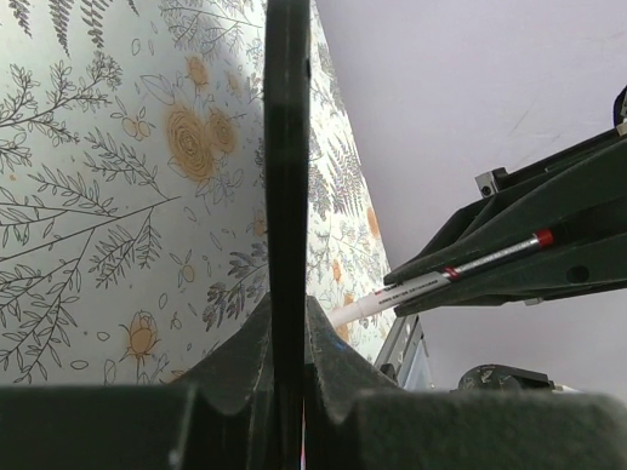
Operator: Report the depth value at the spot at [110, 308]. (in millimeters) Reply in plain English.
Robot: In camera coordinates, the spot at [110, 308] has a depth of 189mm.
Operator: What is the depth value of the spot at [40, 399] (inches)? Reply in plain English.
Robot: Along the camera's viewing axis, the spot at [40, 399] is 1.3in out.
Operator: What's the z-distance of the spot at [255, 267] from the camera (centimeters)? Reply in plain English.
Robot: From where the picture was taken, the spot at [255, 267] is about 30.6cm away.
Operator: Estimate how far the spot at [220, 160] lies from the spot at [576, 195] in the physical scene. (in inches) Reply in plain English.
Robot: Straight-line distance, the spot at [576, 195] to the spot at [220, 160]: 7.7in.
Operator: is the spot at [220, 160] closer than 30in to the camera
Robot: yep
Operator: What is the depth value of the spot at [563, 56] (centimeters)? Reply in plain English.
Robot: Measured from the camera, the spot at [563, 56] is 56.3cm away.
